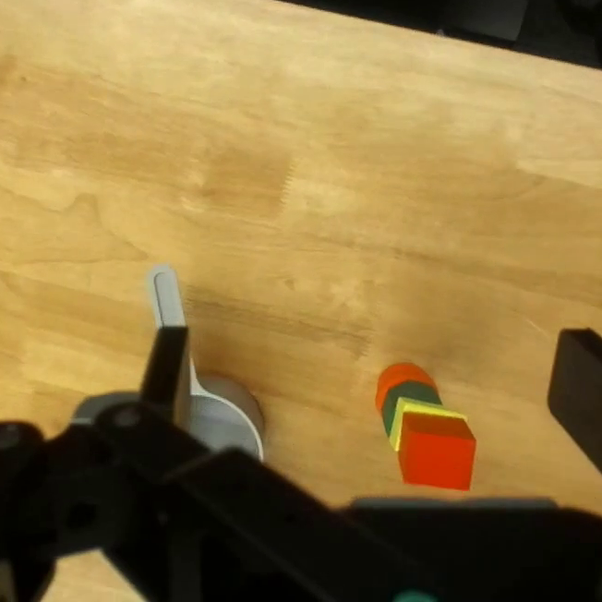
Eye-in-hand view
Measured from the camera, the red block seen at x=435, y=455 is 33.9 centimeters away.
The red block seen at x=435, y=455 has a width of 3.6 centimeters.
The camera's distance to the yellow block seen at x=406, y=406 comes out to 37.2 centimeters.
